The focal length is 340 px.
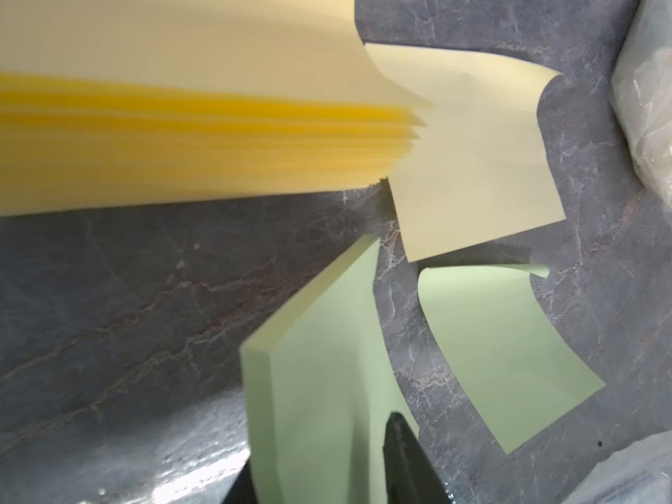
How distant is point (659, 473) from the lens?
27.0 cm

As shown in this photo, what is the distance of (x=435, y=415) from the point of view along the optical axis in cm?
15.2

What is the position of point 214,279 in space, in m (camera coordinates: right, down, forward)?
(-0.036, 0.008, 0.100)

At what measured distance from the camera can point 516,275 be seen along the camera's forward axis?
0.544 feet

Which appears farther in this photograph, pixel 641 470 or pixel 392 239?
pixel 641 470

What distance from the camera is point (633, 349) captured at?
24.3 cm

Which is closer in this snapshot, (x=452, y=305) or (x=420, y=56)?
(x=420, y=56)

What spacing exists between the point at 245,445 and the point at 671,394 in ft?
1.169

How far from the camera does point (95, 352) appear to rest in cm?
8.8

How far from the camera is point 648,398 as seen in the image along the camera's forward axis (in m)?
0.263

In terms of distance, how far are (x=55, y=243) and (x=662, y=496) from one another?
1.343 feet

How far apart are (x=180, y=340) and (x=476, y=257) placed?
124 mm

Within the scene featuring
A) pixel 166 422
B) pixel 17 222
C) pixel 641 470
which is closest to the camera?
pixel 17 222

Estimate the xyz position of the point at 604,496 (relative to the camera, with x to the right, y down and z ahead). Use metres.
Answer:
(0.181, 0.154, 0.234)

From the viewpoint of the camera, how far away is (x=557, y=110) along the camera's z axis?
172 millimetres

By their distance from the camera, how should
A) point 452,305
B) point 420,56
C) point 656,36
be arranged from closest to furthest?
point 420,56 < point 452,305 < point 656,36

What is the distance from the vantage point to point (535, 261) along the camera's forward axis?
0.176 meters

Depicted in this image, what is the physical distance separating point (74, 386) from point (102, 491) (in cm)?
2.9

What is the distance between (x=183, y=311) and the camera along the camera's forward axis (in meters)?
0.097

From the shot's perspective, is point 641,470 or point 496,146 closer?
point 496,146

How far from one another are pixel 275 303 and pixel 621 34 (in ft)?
0.807

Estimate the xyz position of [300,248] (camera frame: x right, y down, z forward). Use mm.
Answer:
(-12, -1, 112)

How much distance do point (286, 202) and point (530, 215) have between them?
123mm
